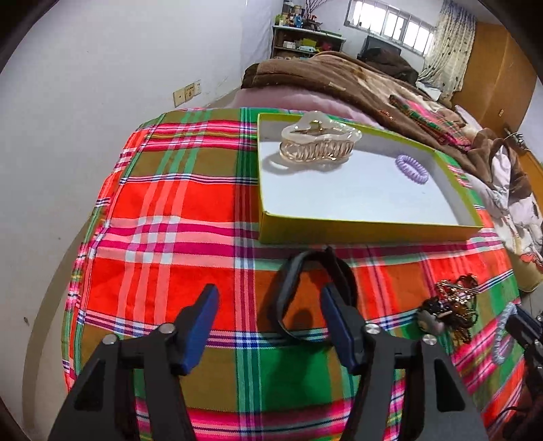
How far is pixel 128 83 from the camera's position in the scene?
53.0cm

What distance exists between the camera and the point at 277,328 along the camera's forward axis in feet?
0.379

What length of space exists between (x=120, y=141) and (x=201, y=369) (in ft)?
3.057

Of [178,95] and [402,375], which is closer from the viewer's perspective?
[402,375]

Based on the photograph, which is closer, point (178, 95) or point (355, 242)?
point (355, 242)

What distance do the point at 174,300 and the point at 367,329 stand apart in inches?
4.36

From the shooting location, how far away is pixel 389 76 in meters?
1.126

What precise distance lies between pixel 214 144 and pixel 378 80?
103.4cm

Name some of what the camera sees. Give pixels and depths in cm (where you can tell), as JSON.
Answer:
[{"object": "yellow-green box", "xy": [339, 231], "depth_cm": 14.1}, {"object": "purple spiral tie", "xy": [411, 169]}, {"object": "black band", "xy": [295, 271]}]

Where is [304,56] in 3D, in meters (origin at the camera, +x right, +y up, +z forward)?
(0.374, 1.845, 1.562)

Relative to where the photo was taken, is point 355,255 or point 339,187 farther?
point 339,187

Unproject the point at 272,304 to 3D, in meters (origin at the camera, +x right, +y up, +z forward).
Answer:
(0.002, -0.043, 0.122)

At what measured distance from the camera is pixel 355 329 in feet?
0.248

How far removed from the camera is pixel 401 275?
0.489 feet

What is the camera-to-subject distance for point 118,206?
0.503ft

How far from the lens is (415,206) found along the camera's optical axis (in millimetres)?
196

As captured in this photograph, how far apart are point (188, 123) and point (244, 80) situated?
276 mm

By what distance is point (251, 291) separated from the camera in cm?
13.1
